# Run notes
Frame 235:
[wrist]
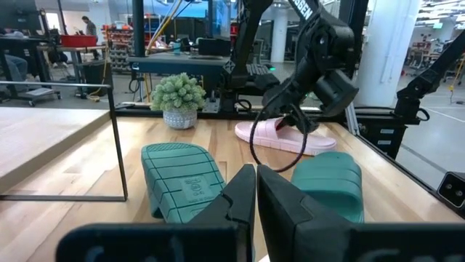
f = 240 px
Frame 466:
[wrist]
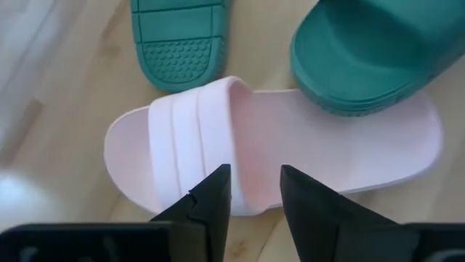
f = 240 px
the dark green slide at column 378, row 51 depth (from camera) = 6 inches
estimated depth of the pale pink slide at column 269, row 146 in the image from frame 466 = 7 inches
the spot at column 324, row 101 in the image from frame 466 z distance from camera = 7 inches
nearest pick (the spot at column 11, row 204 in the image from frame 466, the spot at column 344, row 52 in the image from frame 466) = the spot at column 344, row 52 in the image from frame 466
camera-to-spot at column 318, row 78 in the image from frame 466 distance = 7 inches
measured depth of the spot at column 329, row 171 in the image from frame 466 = 7 inches
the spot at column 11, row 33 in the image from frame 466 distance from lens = 11 inches
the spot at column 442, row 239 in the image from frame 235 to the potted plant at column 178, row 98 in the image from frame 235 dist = 24 inches
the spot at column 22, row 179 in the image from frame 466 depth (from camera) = 10 inches
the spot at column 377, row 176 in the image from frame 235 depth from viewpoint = 18 inches
